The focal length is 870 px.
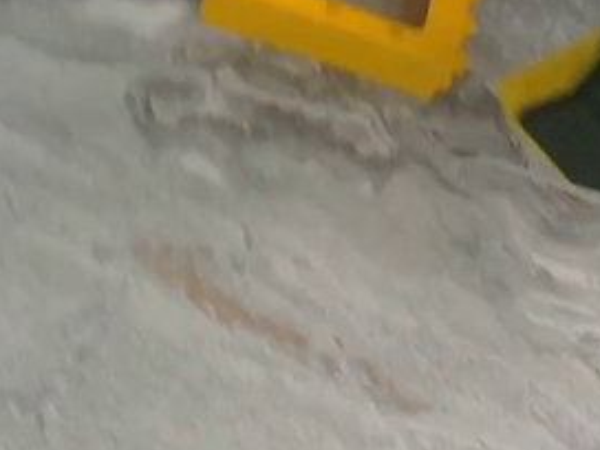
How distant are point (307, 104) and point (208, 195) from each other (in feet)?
0.18

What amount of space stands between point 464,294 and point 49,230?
157mm

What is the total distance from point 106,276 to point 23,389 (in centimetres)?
4.7

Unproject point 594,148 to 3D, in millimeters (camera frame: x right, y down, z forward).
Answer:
(85, -22, 245)

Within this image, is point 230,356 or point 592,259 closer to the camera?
point 230,356

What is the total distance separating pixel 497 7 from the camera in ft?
1.25

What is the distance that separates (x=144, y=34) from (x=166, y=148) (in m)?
0.05

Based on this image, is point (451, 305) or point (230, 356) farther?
point (451, 305)

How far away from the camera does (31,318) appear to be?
1.016ft

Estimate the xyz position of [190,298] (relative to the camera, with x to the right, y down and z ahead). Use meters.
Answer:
(-0.039, 0.027, 0.322)

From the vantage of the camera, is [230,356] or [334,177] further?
[334,177]

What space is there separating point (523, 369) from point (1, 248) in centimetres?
20.0

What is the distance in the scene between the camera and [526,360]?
1.121ft

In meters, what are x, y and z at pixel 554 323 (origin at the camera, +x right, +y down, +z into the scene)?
(0.106, 0.041, 0.349)

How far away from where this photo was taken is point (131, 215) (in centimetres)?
32.6

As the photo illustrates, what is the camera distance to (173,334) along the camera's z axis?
317 mm

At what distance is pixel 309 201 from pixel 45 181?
0.311ft

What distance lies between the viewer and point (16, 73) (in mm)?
331

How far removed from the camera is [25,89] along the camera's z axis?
1.084ft

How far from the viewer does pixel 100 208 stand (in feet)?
1.06

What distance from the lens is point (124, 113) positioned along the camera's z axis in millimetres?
335
